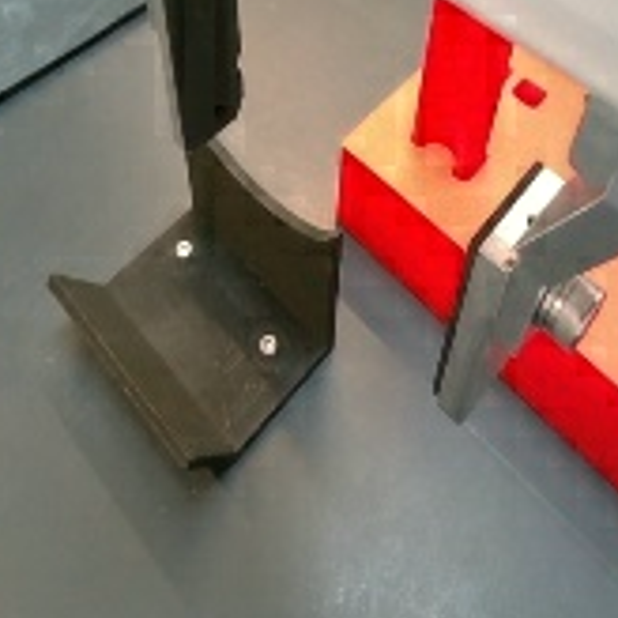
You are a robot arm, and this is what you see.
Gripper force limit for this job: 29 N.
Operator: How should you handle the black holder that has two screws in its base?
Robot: Don't pull or push hard on it, as it looks screwed down to the surface.
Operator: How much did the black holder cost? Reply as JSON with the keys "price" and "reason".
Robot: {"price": null, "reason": "The photo can't show what the holder cost."}
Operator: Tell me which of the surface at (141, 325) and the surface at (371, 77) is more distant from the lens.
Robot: The surface at (371, 77).
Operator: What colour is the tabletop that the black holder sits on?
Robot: Grey
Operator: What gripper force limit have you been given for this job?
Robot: 29 N
